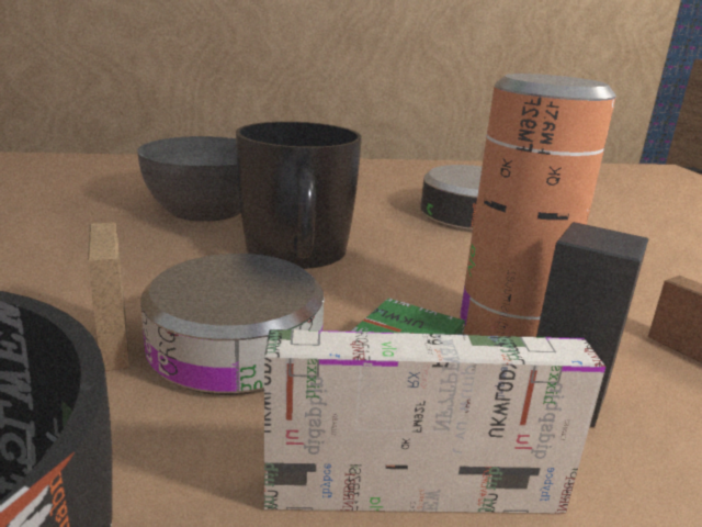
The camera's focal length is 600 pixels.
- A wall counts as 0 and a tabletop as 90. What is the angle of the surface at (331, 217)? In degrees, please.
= 5
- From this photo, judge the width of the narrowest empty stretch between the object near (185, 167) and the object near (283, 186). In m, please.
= 0.018
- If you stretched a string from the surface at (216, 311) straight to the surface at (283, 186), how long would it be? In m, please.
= 0.124
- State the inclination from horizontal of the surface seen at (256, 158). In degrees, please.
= 89
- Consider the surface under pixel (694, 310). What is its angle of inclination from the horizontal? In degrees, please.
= 90
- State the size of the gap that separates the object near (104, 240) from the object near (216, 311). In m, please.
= 0.007
